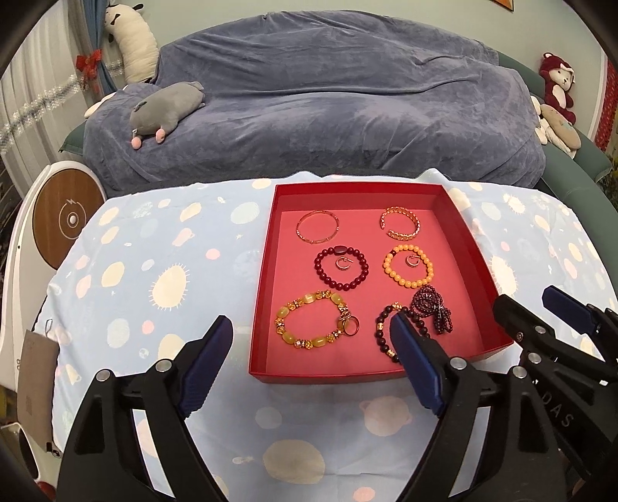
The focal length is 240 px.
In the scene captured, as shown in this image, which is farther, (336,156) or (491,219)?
(336,156)

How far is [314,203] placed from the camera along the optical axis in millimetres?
333

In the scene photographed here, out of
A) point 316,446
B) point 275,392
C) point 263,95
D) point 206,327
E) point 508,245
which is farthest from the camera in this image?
point 263,95

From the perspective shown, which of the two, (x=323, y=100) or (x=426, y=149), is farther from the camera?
(x=323, y=100)

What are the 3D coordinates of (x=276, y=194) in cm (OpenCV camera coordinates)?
(-4.3, -7.4, 30.2)

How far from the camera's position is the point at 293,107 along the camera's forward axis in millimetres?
795

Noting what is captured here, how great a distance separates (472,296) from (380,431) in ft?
0.60

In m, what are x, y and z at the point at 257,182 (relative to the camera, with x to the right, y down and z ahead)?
(-0.092, -0.123, 0.405)

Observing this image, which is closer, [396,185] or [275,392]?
[275,392]

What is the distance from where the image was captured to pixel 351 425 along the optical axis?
16.7cm

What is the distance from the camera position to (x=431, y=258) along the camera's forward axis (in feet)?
0.92

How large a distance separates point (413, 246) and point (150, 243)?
39.2cm

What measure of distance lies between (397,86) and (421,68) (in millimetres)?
211

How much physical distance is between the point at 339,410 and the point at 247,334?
0.391 feet

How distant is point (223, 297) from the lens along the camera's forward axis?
10.12 inches

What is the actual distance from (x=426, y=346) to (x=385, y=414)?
14.4cm

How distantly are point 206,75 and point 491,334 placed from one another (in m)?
1.53

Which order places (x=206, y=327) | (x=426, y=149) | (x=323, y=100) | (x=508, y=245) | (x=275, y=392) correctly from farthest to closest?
1. (x=323, y=100)
2. (x=426, y=149)
3. (x=508, y=245)
4. (x=206, y=327)
5. (x=275, y=392)

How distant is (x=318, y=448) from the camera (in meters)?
0.15

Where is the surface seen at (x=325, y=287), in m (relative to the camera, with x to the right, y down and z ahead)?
(0.018, 0.041, 0.263)

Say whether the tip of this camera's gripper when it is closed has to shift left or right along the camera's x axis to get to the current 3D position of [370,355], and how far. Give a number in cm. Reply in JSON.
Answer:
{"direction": "right", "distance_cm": 6.0}

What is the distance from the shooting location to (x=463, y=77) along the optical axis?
79.1 cm

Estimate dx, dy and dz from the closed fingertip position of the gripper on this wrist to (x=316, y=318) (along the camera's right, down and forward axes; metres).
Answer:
(0.007, 0.035, 0.108)

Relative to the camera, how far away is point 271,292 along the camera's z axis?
25.7 centimetres

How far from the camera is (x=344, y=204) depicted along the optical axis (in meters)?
0.33

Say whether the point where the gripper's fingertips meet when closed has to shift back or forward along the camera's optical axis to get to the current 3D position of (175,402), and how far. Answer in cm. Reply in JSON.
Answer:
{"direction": "back", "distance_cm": 7.7}

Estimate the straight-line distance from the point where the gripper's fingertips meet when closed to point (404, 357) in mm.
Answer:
59
